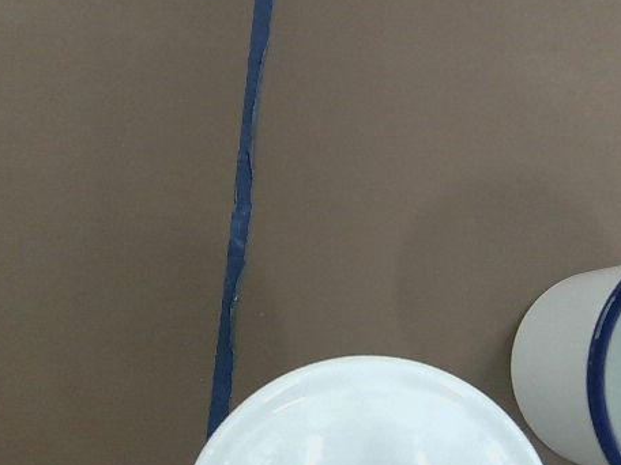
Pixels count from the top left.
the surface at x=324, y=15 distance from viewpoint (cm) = 33.7
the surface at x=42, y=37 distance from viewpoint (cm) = 32.8
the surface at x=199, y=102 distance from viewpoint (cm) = 32.7
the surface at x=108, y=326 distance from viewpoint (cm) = 30.9
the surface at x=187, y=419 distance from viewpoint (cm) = 30.4
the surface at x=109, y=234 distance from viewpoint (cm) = 31.6
